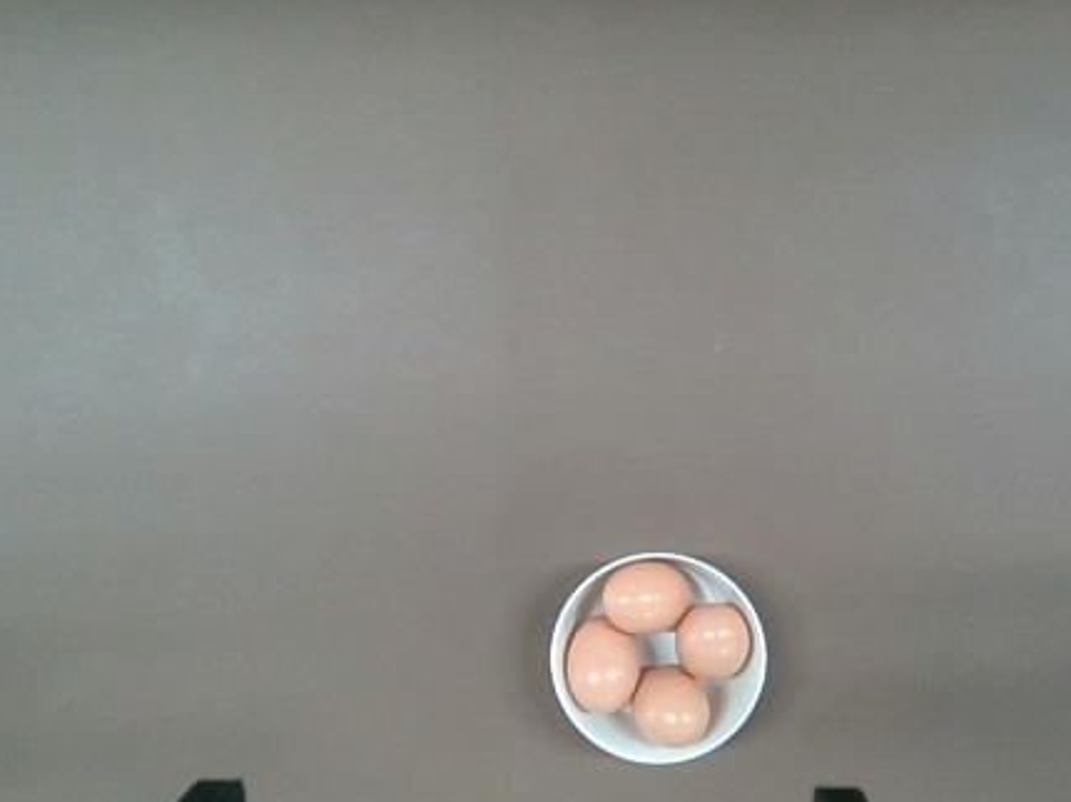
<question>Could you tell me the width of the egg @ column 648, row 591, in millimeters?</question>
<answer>47 mm</answer>
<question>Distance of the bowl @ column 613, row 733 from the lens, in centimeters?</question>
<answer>54.7 cm</answer>
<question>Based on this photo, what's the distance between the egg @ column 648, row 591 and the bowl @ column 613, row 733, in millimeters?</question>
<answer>86 mm</answer>
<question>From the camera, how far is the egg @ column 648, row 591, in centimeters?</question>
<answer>53.2 cm</answer>
